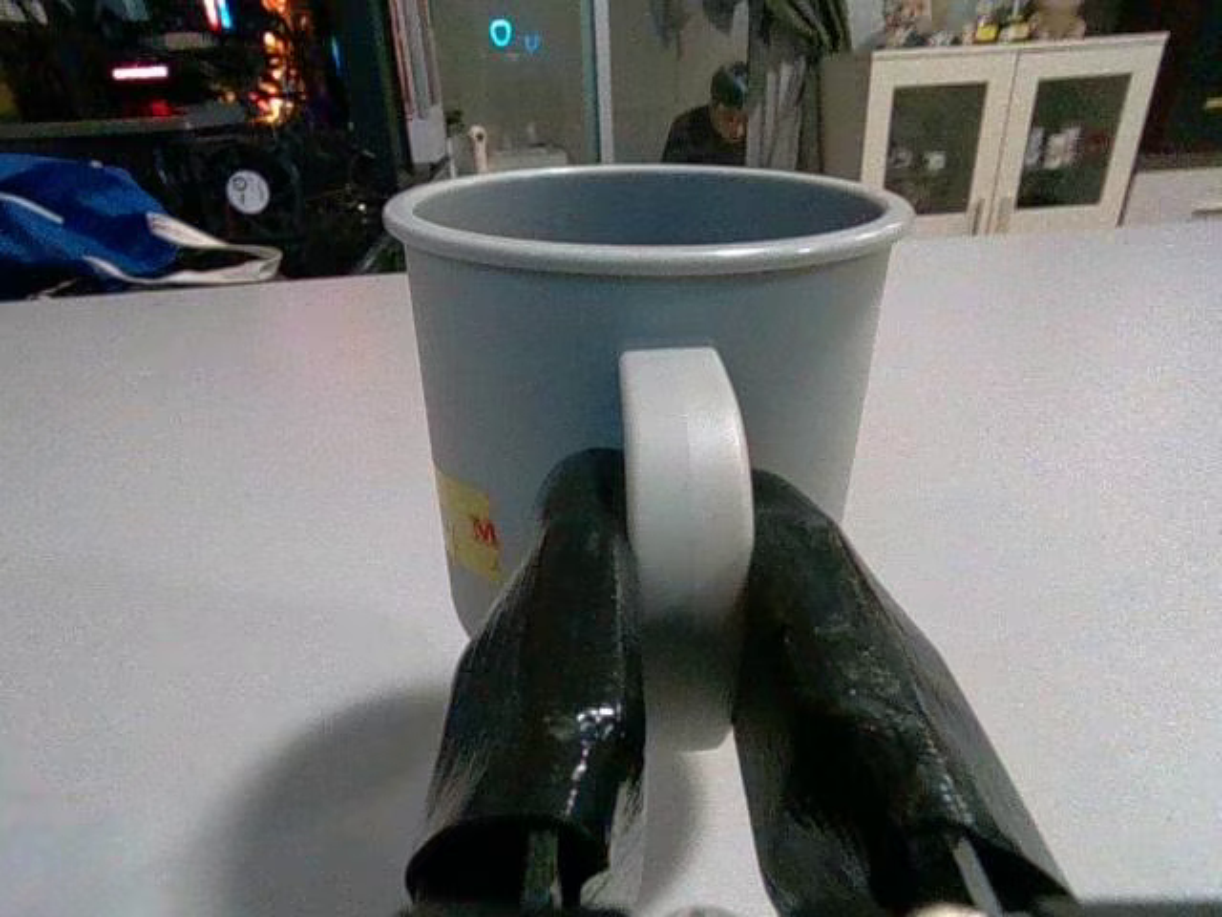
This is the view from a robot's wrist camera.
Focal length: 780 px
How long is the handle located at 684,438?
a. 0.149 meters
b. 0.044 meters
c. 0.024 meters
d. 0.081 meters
b
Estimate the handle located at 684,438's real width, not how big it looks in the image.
0.011 meters
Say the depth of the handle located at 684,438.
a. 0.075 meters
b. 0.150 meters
a
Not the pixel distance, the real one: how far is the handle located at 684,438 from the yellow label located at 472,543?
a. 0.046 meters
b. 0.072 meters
b
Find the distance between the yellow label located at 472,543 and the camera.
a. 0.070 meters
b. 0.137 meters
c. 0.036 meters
b
